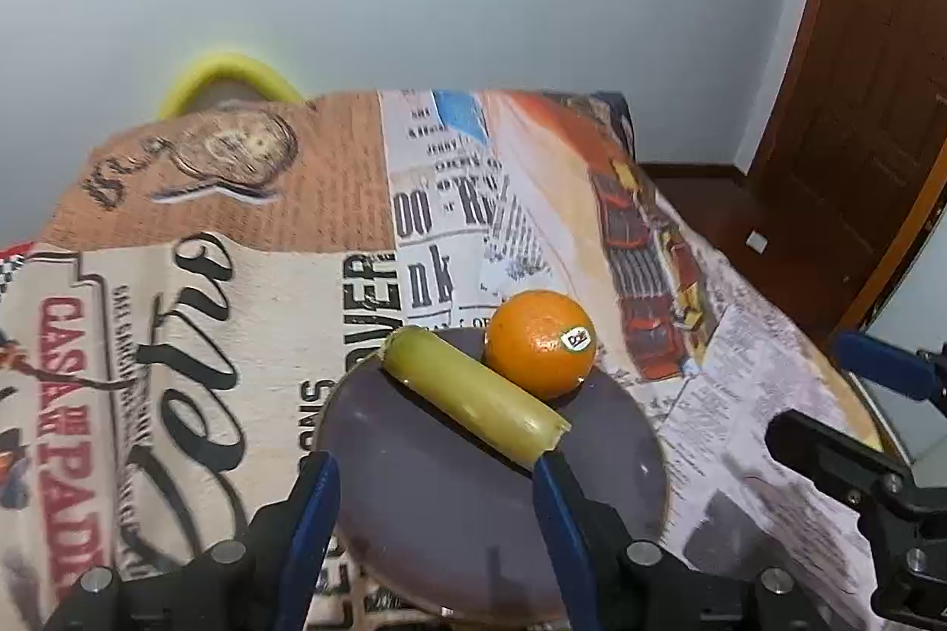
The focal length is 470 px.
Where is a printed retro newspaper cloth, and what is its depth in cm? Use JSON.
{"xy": [142, 396], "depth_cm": 23.5}
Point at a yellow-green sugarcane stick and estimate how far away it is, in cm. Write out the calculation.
Pixel: (512, 421)
Edge pixels: (453, 419), (489, 368)
Span in pixels = sqrt((489 - 453)^2 + (419 - 368)^2) = 62 px
Physical span: about 3.3 cm
Depth = focal length * physical span / span in pixels = 470 * 3.3 / 62 = 25.0 cm
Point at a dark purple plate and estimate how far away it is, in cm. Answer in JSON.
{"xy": [435, 513], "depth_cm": 22.4}
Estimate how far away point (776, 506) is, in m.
0.233
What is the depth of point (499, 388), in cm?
24.4
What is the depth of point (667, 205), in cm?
47.5
